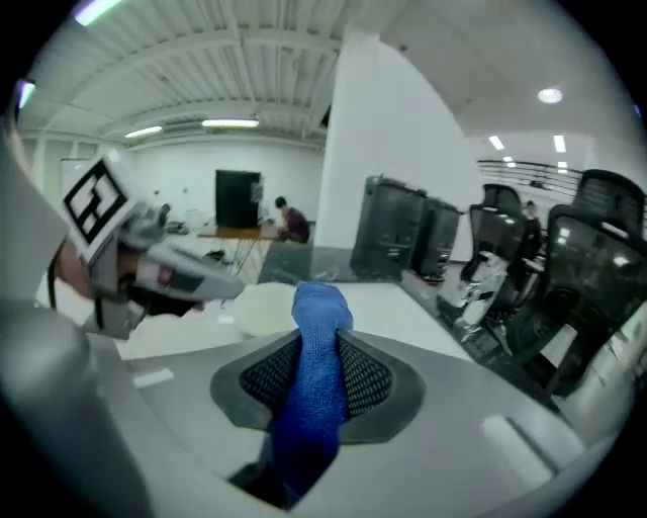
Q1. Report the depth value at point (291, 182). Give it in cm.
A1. 361.8 centimeters

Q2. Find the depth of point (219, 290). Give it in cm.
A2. 13.0 centimeters

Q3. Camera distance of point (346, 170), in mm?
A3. 852 millimeters

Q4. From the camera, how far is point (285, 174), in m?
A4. 3.511 meters

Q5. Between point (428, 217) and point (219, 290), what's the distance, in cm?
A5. 193.8 centimeters

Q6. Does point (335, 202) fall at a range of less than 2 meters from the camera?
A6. Yes

